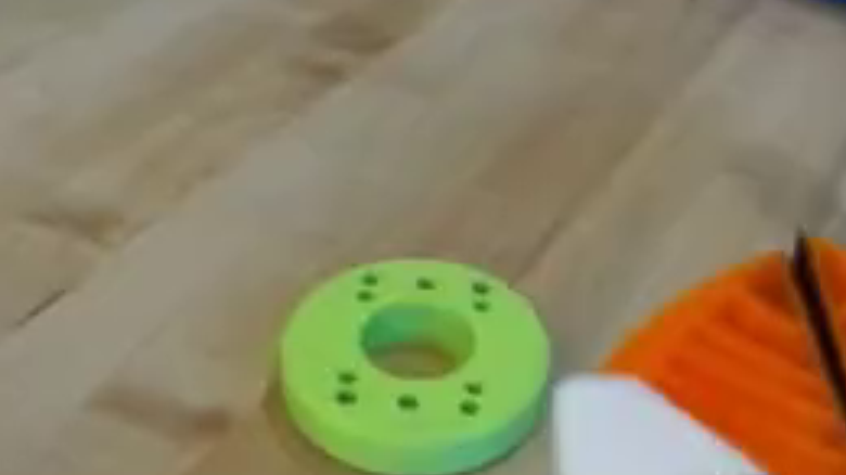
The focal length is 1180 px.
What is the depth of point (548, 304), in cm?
43.7
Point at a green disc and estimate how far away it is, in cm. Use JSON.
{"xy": [418, 349], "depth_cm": 40.8}
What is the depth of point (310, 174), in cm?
49.1
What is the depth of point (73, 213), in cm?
46.0
